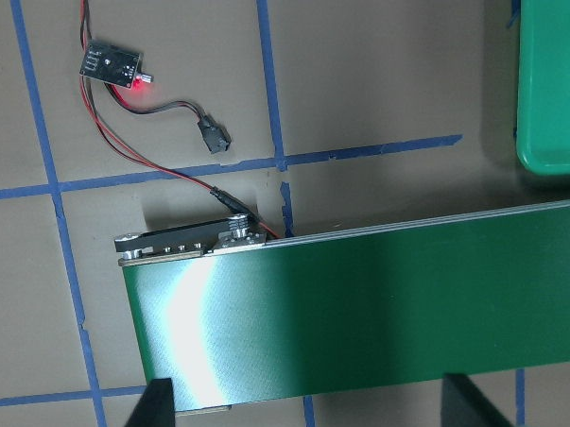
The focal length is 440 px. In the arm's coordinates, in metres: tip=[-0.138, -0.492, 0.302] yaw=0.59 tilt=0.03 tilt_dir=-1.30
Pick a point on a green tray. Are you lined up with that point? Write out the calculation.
Green tray: pixel (544, 98)
Where the gripper would land: (288, 254)
Offset right in the picture ≈ 0.258 m
Offset up in the picture ≈ 0.140 m
Picture right, in the arm's axes = (cos(yaw), sin(yaw)) = (cos(0.59), sin(0.59)) = (0.831, 0.556)
Picture up, in the arm's axes = (-sin(yaw), cos(yaw)) = (-0.556, 0.831)
Move = offset right × picture right + offset up × picture up = 0.258 × (0.831, 0.556) + 0.140 × (-0.556, 0.831) = (0.137, 0.260) m
New position = tip + move = (-0.138, -0.492) + (0.137, 0.260) = (-0.001, -0.232) m
Length of the move = √(0.137² + 0.260²) = 0.294 m
Lined up (within 0.02 m)? 0.294 ≥ 0.02, so no
